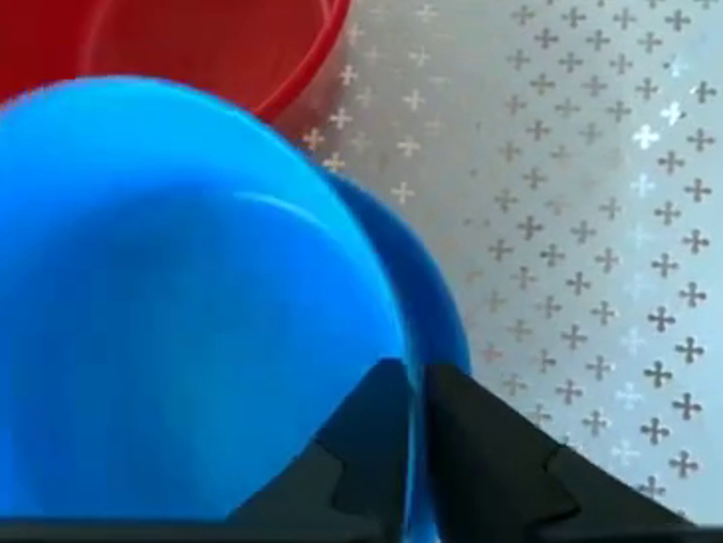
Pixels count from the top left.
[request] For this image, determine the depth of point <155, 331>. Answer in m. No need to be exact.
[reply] Roughly 0.14 meters.
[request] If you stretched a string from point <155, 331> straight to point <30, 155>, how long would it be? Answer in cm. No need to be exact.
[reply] approx 4 centimeters
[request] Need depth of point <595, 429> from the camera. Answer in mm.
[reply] 168 millimeters or so.
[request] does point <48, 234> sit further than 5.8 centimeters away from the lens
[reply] Yes.
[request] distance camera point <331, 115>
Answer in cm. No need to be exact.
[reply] I'd estimate 20 centimeters.
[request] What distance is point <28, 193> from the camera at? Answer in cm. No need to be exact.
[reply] Roughly 13 centimeters from the viewpoint.
